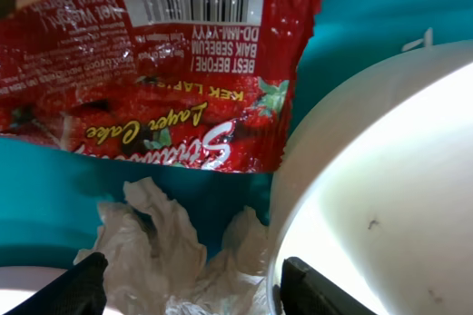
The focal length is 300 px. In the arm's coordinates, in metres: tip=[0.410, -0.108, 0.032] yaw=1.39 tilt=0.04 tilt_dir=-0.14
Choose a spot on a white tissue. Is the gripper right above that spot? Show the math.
White tissue: at (170, 291)
Where the gripper would land: (194, 226)
Offset right in the image ≈ -0.008 m
Offset up in the image ≈ -0.016 m
Image right, in the arm's axes = (cos(yaw), sin(yaw)) = (cos(1.39), sin(1.39)) = (0.180, 0.984)
Image up, in the arm's axes = (-sin(yaw), cos(yaw)) = (-0.984, 0.180)
Move = offset right * image right + offset up * image up = -0.008 * (0.180, 0.984) + (-0.016) * (-0.984, 0.180) = (0.014, -0.011) m
Target = tip + move = (0.410, -0.108) + (0.014, -0.011) = (0.424, -0.119) m
Length of the move = sqrt(0.014^2 + (-0.011)^2) = 0.018 m
Lined up (within 0.02 m)? 0.018 < 0.02, so yes
